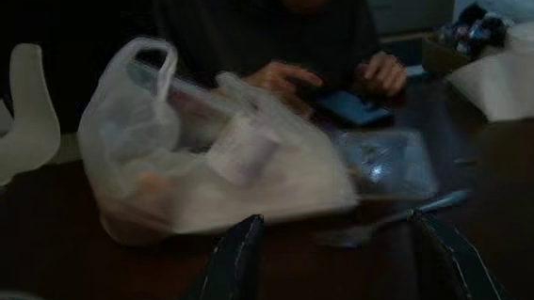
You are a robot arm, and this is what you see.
If I want to set a napkin beside the white paper receipt at (248, 143) on the side facing the fork at (352, 237), which side of the white paper receipt at (248, 143) is that in the image, right or left?
right
If the fork at (352, 237) were pushed to the right in the image, would it end up nearer the photo's centre?
no
